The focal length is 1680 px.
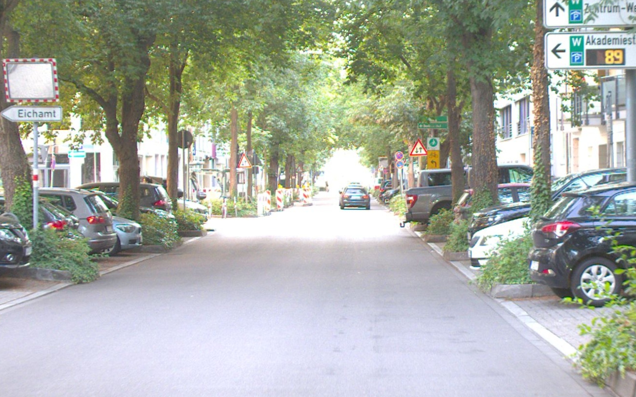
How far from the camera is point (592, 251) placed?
66.4 ft

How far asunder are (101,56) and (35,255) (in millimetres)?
15162

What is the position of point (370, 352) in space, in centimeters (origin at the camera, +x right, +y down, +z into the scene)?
(48, 139, 1527)

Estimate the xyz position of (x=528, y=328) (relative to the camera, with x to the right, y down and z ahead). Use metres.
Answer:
(2.27, 1.39, 18.02)

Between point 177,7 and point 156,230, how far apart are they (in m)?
6.66

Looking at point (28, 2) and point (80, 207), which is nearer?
point (28, 2)

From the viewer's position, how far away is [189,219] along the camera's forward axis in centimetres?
4550

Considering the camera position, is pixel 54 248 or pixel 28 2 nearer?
pixel 54 248

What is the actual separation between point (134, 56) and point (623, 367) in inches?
1109

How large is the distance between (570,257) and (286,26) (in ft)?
72.9

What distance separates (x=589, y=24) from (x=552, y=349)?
789 cm

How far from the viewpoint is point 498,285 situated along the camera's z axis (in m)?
24.3

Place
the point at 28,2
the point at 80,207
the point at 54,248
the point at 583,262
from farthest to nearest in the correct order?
the point at 80,207, the point at 28,2, the point at 54,248, the point at 583,262

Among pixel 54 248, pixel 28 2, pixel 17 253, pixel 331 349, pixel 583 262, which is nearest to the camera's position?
pixel 331 349

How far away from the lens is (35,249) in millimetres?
26255

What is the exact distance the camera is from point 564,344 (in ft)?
53.4

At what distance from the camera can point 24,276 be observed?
90.3 feet

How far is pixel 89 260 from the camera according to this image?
28442mm

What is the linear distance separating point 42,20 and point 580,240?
16.1 metres

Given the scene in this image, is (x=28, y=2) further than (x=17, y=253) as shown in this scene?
Yes

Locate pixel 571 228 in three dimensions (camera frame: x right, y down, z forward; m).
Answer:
(3.09, 0.37, 20.41)

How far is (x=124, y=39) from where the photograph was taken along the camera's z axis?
119ft

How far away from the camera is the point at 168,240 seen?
135 ft
